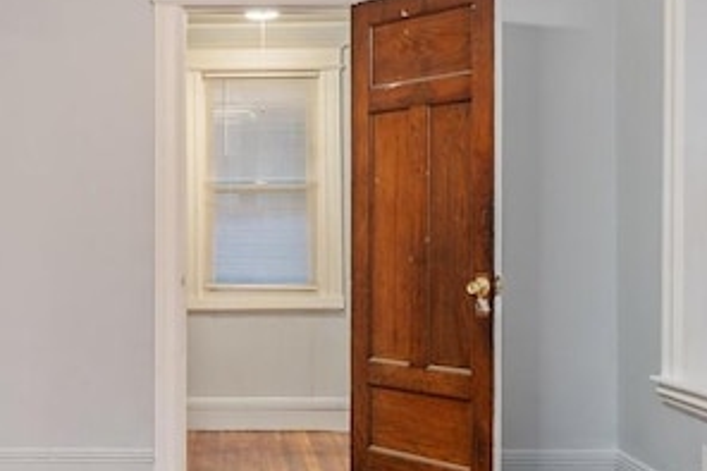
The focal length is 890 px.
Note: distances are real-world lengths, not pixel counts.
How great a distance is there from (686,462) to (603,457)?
633mm

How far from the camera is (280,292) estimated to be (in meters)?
5.43

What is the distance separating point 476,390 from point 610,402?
0.91m

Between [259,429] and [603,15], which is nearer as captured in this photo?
[603,15]

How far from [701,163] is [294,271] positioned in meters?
2.52

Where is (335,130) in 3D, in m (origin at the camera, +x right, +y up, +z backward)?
(-0.13, 0.63, -5.46)

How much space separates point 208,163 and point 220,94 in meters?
0.43

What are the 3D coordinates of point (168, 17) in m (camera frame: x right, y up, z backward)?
(-0.84, 0.98, -3.94)

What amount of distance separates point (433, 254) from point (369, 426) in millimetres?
823

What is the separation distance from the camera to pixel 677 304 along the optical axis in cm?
366

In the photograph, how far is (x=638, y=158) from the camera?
4006 millimetres

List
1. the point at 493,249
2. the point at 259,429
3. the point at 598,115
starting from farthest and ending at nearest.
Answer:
the point at 259,429 > the point at 598,115 > the point at 493,249

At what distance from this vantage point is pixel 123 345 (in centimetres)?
387

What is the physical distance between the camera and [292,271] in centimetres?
547

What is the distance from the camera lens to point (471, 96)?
3.63 m

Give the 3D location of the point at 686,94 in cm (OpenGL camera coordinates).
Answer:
(123, 53, -365)

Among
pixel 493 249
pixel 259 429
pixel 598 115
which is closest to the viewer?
pixel 493 249

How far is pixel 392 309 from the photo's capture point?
152 inches

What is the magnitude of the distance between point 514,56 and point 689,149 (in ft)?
2.97

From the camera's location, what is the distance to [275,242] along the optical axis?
5469mm

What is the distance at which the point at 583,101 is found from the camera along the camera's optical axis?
4.22m

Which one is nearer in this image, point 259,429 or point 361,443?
point 361,443
